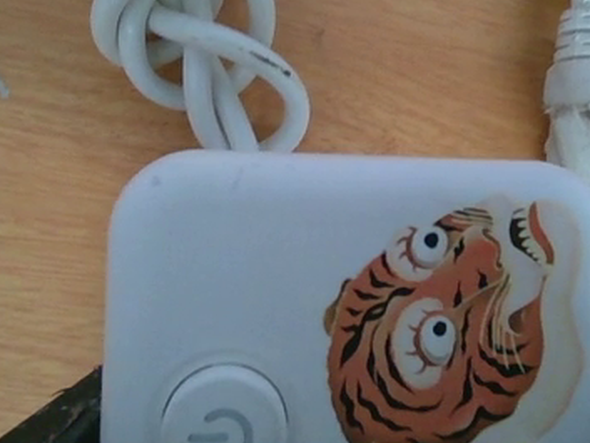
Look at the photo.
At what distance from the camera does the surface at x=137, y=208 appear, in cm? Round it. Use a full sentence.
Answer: The camera sees the surface at x=137, y=208 at a depth of 7 cm.
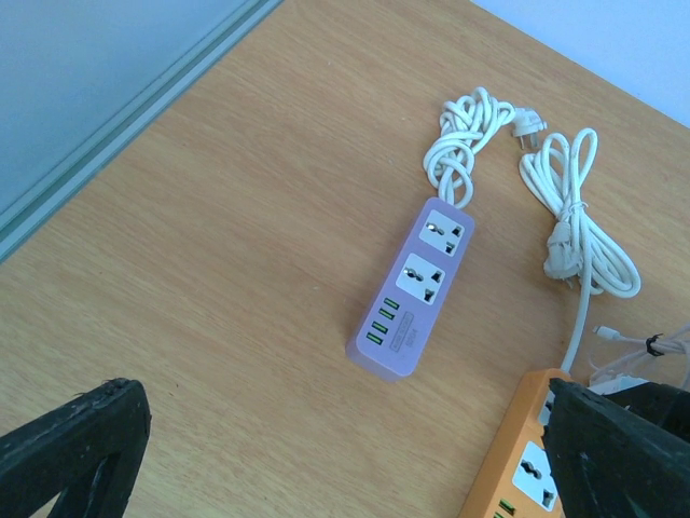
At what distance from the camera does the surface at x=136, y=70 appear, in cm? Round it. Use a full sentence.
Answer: The camera sees the surface at x=136, y=70 at a depth of 40 cm.
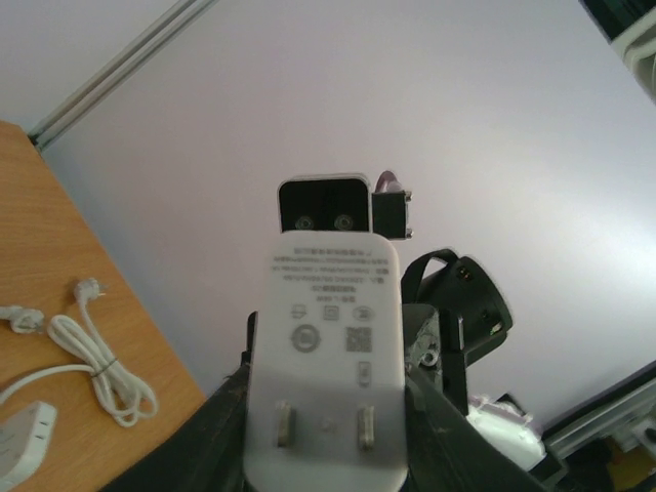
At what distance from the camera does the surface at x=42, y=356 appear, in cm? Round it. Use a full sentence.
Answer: The camera sees the surface at x=42, y=356 at a depth of 48 cm.
